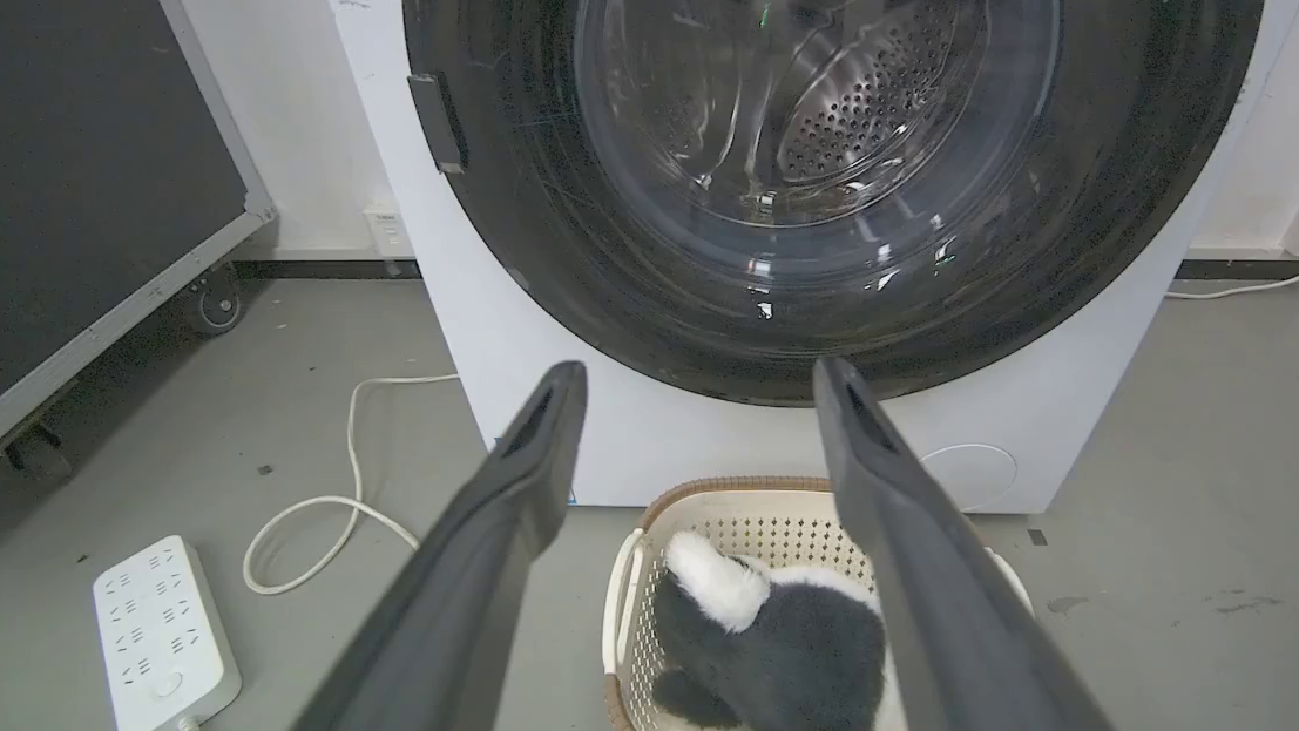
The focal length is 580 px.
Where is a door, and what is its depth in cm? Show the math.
Pixel: (520, 216)
Endpoints: (441, 171), (1199, 171)
Size in the image = 1199 − 441 = 758 px
Actual size ≈ 48.0 cm
Distance = focal length × actual size / size in the image = 580 × 48.0 / 758 = 36.7 cm
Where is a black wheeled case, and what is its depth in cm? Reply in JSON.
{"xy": [88, 169], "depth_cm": 72.4}
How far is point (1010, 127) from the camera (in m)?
0.394
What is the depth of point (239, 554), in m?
0.659
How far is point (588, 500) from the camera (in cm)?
65.1
